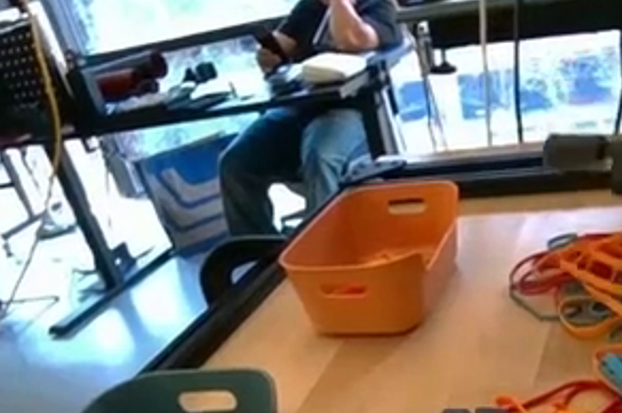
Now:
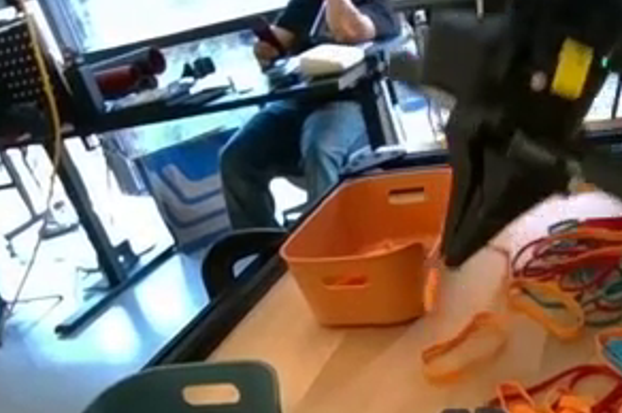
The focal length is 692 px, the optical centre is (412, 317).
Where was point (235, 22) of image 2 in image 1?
[237, 28]
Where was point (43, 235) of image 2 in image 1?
[40, 235]
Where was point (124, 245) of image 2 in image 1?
[121, 248]
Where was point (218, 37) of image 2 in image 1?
[220, 42]
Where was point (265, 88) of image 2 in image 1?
[266, 94]
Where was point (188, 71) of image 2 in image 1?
[190, 76]
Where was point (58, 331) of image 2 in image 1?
[53, 331]
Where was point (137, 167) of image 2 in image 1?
[136, 170]
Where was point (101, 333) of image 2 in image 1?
[96, 334]
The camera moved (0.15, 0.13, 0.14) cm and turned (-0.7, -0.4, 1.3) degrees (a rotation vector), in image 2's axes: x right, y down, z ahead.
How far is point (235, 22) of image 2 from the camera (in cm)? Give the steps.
In image 1: (237, 28)
Lens distortion: small
Without the rotation = (237, 28) rotated by (0.7, 0.4, -1.3) degrees = (235, 23)
Disparity in y = 23 − 22 = 1 px, too small to triangulate
Depth by eye ≈ 279.4 cm
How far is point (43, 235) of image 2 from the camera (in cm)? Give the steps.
In image 1: (40, 235)
Lens distortion: small
Without the rotation = (40, 235) rotated by (0.7, 0.4, -1.3) degrees = (44, 235)
Disparity in x = 44 − 43 = 1 px, too small to triangulate
Depth by eye ≈ 330.8 cm
